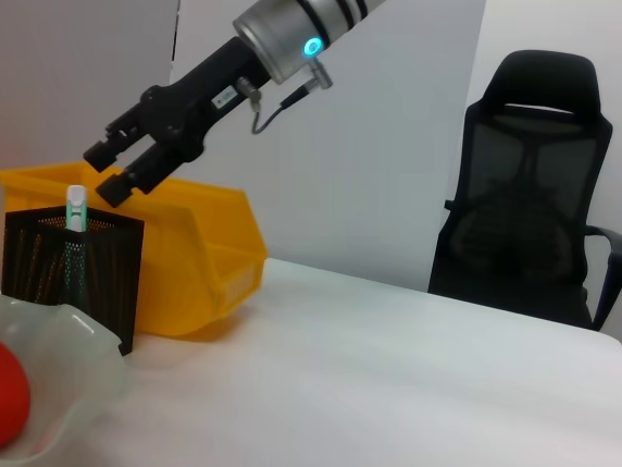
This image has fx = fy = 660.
By my estimate, the surface at (212,169) is 0.920 metres from the camera.
In this image, the depth of the surface at (125,466) is roughly 0.383 metres.
The surface at (523,331) is farther from the camera than the surface at (83,218) by 0.230 metres.
In the real scene, the surface at (83,218) and the surface at (620,147) are separated by 2.250 metres, point to point.
distance from the surface at (125,466) to the surface at (212,169) is roughly 0.582 metres
The surface at (550,97) appears at a camera distance of 2.223 metres.
The surface at (620,147) sits 2.356 metres from the camera.
